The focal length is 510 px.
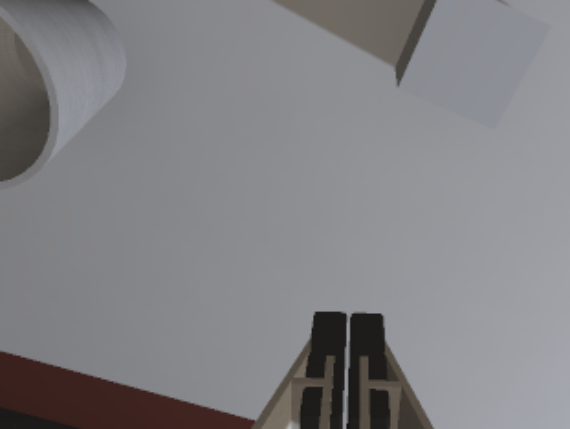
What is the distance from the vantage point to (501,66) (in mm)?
191

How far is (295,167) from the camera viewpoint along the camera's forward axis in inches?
10.73

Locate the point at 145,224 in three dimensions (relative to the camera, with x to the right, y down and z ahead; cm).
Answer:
(-7.8, 0.6, 30.4)

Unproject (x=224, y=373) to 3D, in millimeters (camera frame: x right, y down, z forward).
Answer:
(-39, 105, 347)

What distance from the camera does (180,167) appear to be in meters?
0.284

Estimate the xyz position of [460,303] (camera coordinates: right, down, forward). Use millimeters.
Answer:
(104, 53, 293)

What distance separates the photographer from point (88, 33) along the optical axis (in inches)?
8.90

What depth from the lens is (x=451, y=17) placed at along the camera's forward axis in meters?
0.187

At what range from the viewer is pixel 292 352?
1.084 ft

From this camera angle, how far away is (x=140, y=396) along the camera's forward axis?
1607 mm

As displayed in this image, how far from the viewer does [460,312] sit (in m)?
0.296

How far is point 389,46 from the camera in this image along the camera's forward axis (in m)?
0.237
